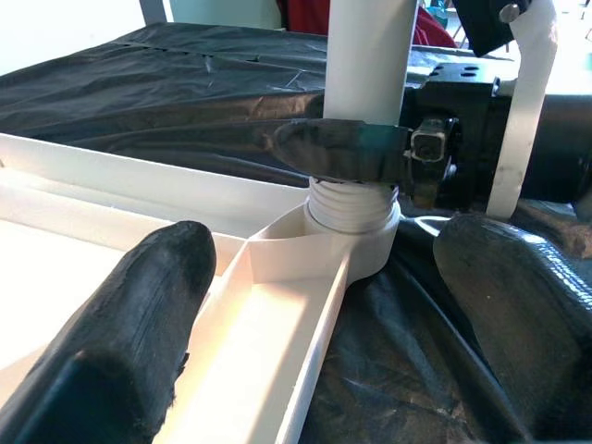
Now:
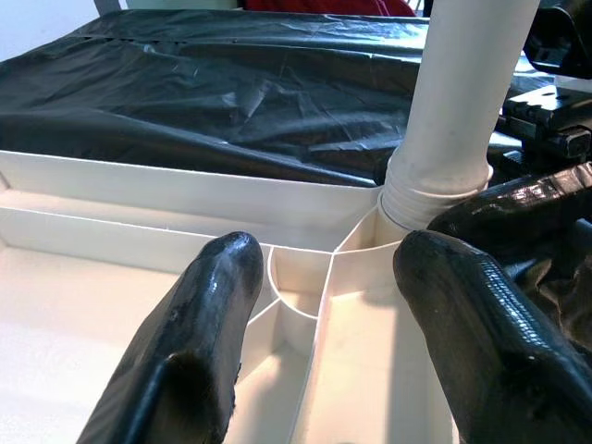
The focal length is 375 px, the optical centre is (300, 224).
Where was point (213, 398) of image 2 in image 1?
on the gripper
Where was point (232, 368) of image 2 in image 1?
on the gripper
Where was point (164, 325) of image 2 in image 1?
on the gripper
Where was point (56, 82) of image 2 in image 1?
[86, 82]
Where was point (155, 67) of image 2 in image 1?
[176, 75]
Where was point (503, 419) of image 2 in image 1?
on the gripper
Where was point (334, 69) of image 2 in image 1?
hidden
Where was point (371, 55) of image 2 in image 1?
hidden
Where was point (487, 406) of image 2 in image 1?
on the gripper
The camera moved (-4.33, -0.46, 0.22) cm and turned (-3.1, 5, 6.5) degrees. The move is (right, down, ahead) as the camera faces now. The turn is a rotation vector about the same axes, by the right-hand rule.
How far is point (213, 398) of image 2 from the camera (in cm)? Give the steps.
In image 1: it moves with the camera, so can't triangulate
Depth ≈ 6.1 cm
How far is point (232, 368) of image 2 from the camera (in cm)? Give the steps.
In image 1: it moves with the camera, so can't triangulate
Depth ≈ 7.0 cm
